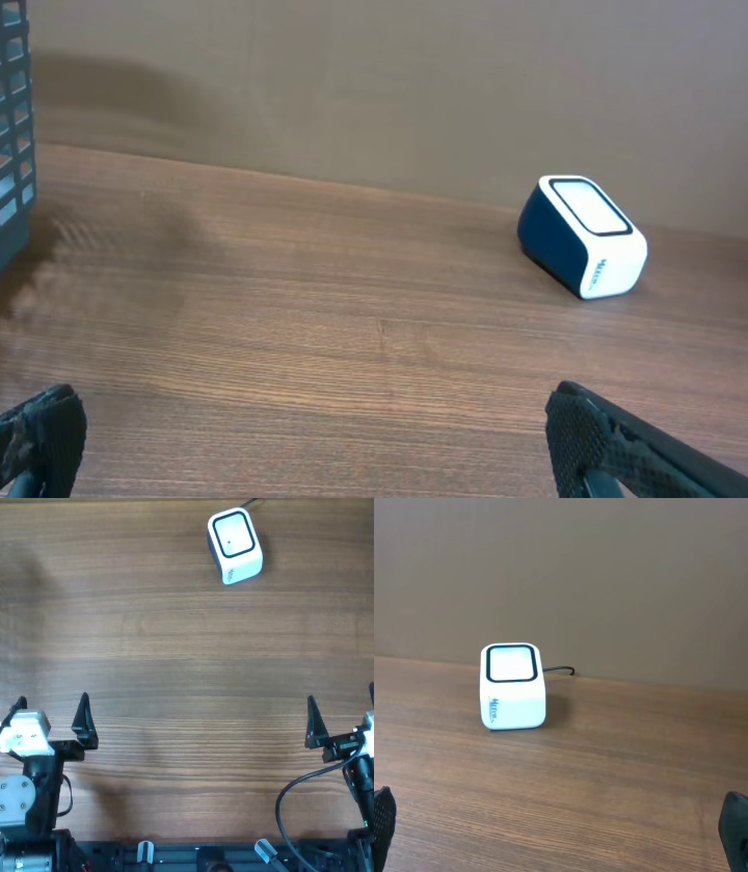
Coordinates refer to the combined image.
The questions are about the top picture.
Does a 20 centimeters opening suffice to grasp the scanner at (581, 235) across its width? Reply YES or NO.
YES
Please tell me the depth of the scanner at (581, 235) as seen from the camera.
44.7 centimeters
